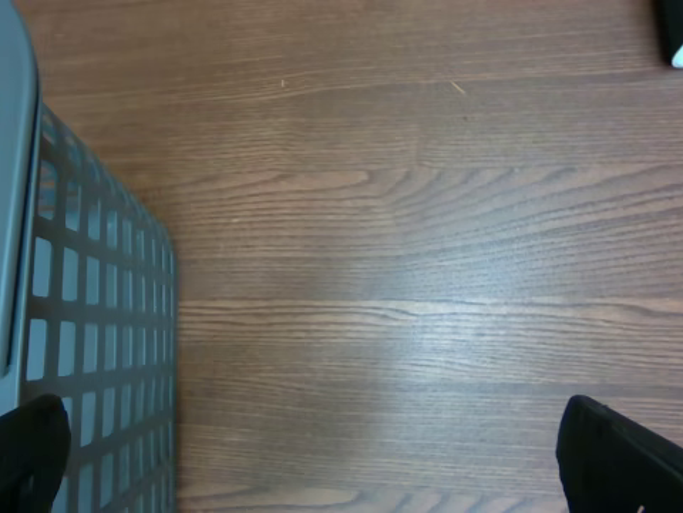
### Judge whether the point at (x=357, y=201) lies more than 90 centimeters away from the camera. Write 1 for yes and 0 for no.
0

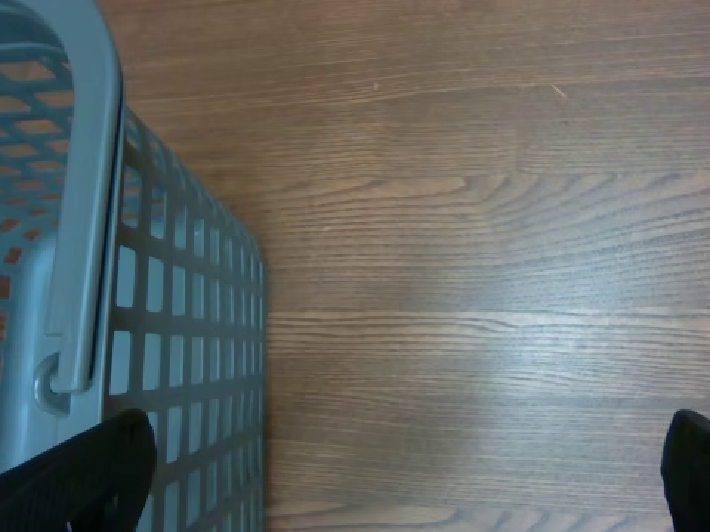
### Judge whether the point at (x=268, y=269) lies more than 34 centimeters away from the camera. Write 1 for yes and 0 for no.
1

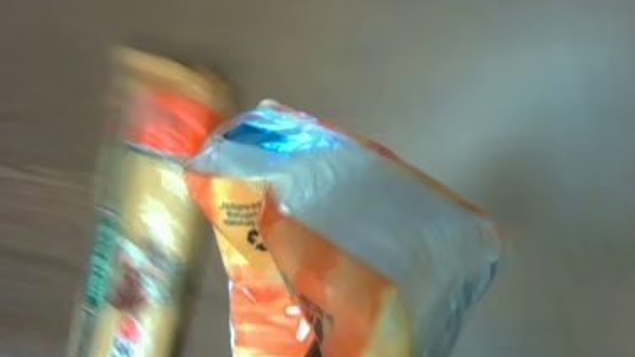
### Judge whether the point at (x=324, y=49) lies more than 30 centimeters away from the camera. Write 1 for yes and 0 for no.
1

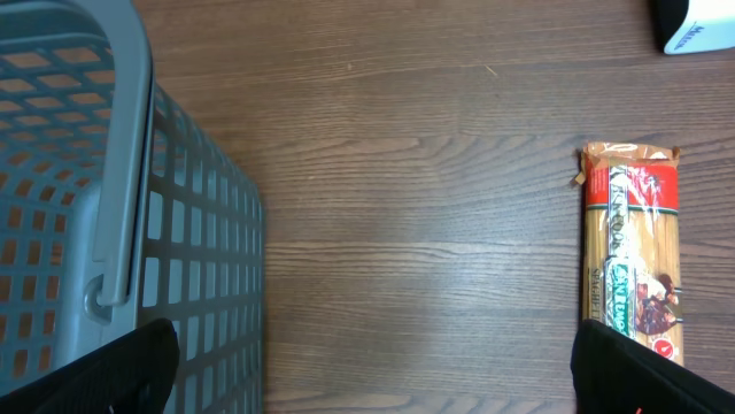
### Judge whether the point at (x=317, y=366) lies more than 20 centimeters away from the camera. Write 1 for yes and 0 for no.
1

